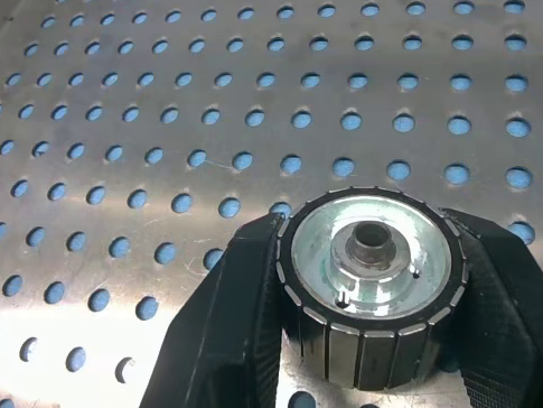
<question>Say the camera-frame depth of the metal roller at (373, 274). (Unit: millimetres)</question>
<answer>79 millimetres</answer>
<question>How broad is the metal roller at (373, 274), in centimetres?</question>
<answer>3.2 centimetres</answer>
